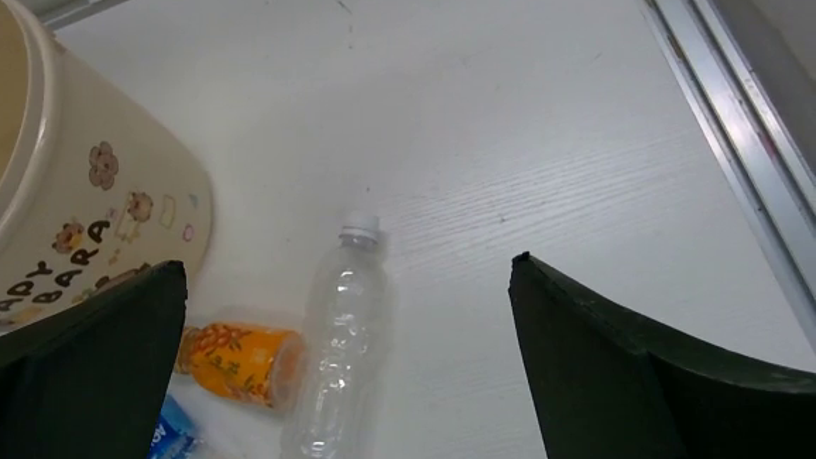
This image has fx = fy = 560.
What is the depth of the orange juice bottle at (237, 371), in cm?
43.9
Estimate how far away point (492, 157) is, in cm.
49.7
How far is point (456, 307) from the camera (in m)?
0.466
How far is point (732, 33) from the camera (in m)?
0.487
